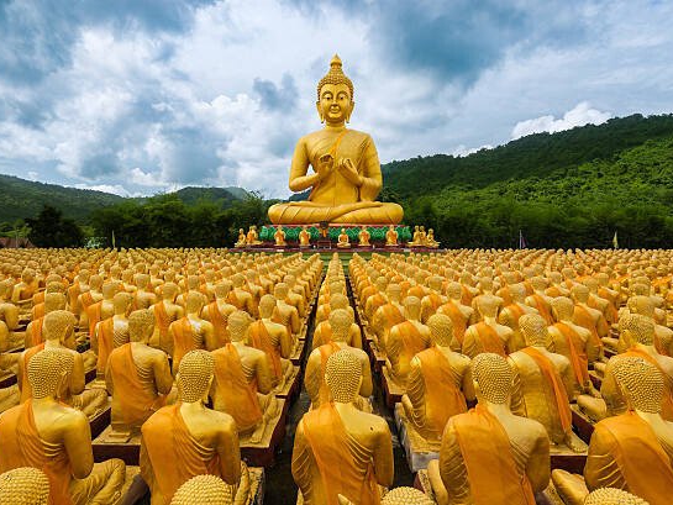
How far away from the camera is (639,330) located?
3527 mm

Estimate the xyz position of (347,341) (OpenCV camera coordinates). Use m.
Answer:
(0.10, 0.83, 4.12)

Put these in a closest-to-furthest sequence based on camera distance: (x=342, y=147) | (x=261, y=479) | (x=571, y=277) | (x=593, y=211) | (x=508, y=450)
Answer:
(x=508, y=450) → (x=261, y=479) → (x=571, y=277) → (x=342, y=147) → (x=593, y=211)

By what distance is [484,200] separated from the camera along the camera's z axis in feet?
162

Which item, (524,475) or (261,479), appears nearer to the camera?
(524,475)

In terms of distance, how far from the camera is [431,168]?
244 ft

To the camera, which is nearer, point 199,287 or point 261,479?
point 261,479

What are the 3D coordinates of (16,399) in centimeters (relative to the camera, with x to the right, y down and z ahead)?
(-308, 141, 418)

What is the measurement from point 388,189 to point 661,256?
143ft

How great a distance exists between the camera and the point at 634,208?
108 feet

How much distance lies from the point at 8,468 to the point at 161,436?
0.85 meters

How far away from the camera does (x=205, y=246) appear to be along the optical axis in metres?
32.8

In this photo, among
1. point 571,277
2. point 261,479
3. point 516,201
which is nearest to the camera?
point 261,479

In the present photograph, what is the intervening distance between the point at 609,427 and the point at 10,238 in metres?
43.5

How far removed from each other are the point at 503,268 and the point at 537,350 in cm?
859

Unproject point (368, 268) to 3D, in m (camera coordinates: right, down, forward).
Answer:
(0.75, 0.37, 10.42)

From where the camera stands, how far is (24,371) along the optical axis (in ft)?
11.1

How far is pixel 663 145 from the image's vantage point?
184 feet

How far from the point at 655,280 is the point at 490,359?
10.3 m

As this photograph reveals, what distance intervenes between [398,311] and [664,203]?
45.3 meters

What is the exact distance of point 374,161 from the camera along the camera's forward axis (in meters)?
21.5

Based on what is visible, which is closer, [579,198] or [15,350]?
[15,350]

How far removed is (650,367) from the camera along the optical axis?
229cm
